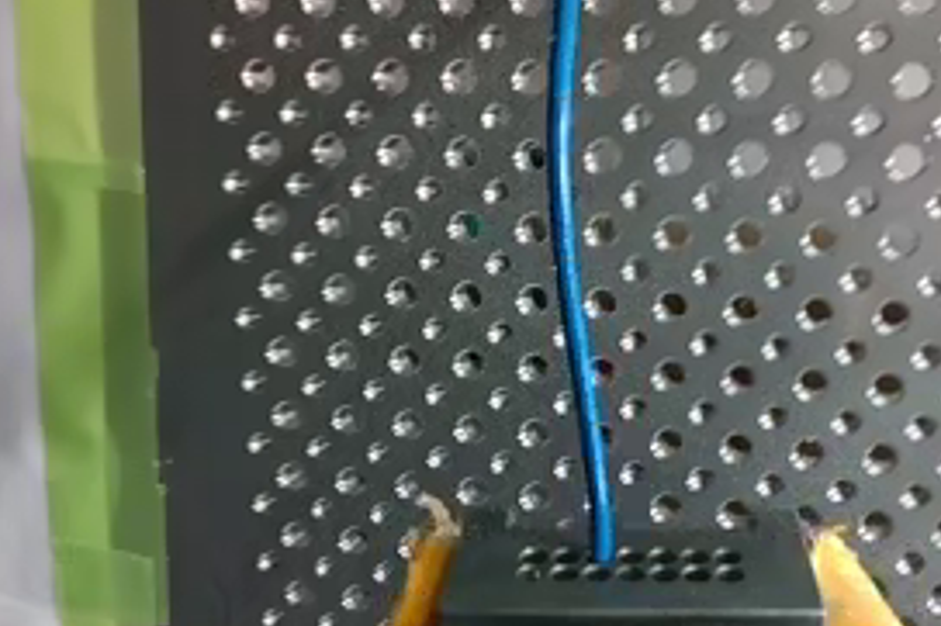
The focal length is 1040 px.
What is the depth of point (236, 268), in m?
0.32
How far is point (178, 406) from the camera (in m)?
0.33
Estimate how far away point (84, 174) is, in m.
0.32
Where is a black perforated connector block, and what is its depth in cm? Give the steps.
Pixel: (704, 606)
Endpoints: (444, 594), (818, 594)
Span in pixels = 818 - 444 = 374 px
True span ≈ 4.2 cm
Depth = focal length * true span / span in pixels = 1040 * 4.2 / 374 = 11.7 cm
